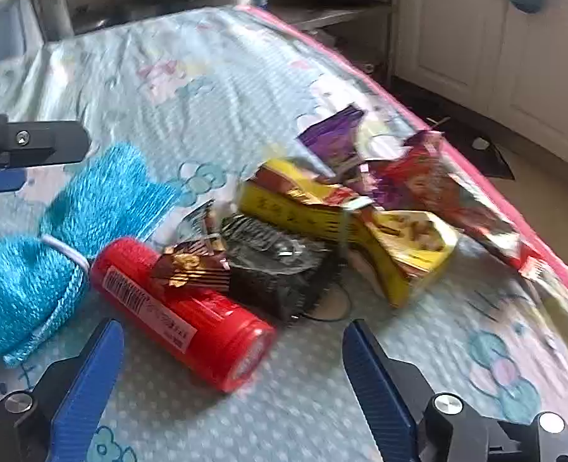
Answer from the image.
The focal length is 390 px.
distance camera point 163,224
Answer in inches. Number only. 8.9
Give me the range from the camera to point 476,227. Answer in inches. Number only. 7.7
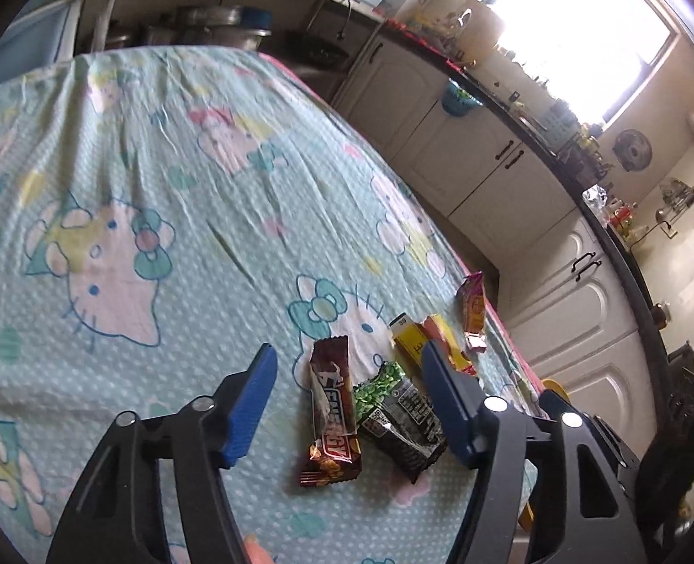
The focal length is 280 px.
distance camera point 168,101
Answer in inches. Number only. 8.0
Give me the range from the camera to point 522,258. Answer in inches. Number only. 48.5
